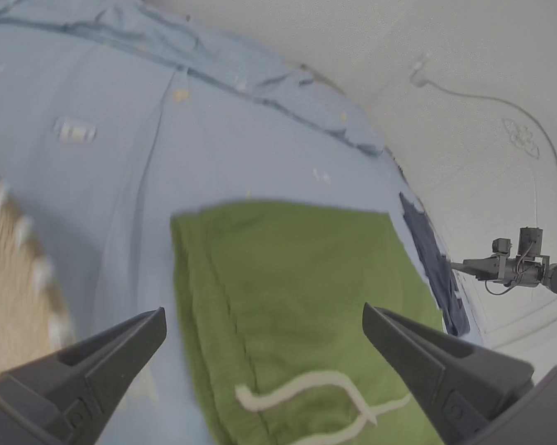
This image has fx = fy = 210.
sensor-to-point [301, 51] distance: 121.3 cm.
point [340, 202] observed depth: 41.1 cm.
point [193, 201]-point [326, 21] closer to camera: Point [193, 201].
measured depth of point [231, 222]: 21.5 cm.
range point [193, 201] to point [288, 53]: 150.7 cm.
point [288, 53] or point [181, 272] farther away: Point [288, 53].
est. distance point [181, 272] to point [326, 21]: 167.4 cm.
